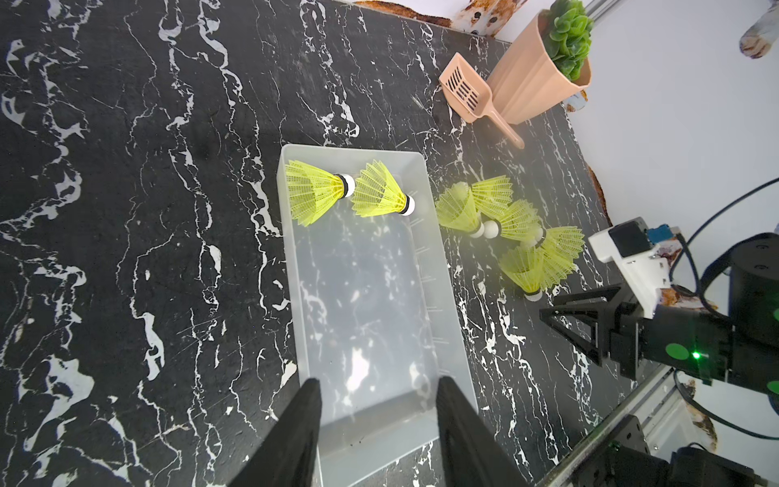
Could you estimate the x, y, z coordinates of the neon yellow plastic shuttlecock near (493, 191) relative to the camera? I'd like them in mm, and the axes are x right, y down, z forward.
(166, -64, 401)
